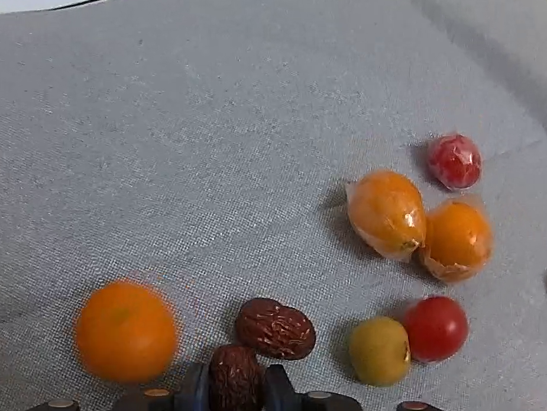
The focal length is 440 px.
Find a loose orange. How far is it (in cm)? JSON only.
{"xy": [126, 333], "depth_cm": 14.2}
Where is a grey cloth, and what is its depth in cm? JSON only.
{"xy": [133, 167], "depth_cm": 19.2}
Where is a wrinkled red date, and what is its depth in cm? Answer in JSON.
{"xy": [234, 386], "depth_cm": 13.4}
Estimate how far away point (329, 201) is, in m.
0.200
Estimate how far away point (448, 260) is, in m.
0.175
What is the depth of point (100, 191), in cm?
18.5
